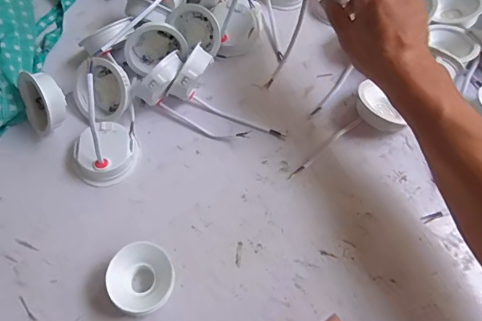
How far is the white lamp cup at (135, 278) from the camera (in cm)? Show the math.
Edge pixels: (139, 241), (139, 316)
Actual size ≈ 6.7 cm
Apparent size = 316 - 241 = 75 px
Focal length ≈ 420 px
Depth = focal length * actual size / apparent size = 420 * 6.7 / 75 = 37.5 cm
